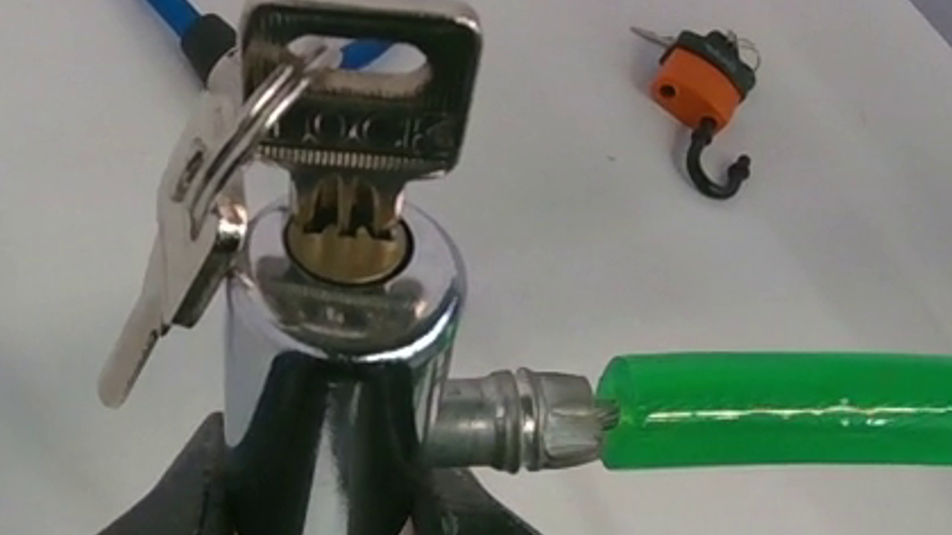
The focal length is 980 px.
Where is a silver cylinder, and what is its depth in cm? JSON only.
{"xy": [334, 350], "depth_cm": 8.9}
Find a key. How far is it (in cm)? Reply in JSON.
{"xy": [200, 187], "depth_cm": 8.9}
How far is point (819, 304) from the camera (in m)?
0.457
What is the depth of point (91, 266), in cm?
31.5
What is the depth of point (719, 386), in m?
0.102
